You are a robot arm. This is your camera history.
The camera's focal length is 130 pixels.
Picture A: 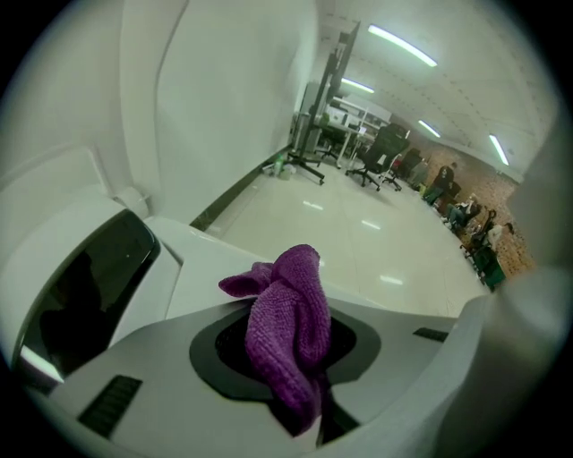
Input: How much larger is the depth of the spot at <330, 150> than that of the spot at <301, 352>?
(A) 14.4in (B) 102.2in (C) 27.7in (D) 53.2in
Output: (B)
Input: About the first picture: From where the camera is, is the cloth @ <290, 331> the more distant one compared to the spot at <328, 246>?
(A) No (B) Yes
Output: (A)
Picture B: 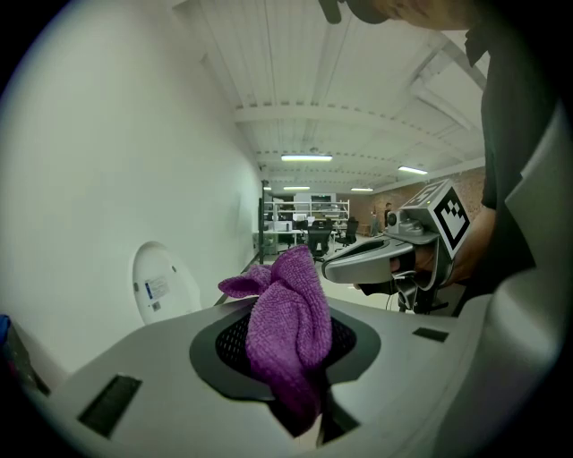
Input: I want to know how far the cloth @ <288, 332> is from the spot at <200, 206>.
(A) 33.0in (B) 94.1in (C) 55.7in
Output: (C)
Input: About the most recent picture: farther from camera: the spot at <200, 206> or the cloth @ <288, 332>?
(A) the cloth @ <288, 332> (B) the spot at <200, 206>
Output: (B)
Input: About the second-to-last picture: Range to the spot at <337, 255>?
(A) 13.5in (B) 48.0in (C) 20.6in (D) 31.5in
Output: (D)
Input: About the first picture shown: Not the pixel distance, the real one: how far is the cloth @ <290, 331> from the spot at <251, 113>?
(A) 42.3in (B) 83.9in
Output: (A)
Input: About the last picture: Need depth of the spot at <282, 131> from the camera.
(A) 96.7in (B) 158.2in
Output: (A)
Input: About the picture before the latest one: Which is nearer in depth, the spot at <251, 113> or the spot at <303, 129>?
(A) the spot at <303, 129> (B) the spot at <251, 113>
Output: (B)
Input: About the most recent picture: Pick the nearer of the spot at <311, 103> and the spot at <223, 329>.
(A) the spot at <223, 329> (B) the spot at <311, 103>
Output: (A)
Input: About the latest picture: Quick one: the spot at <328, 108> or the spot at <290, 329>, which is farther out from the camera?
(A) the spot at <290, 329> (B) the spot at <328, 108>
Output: (B)
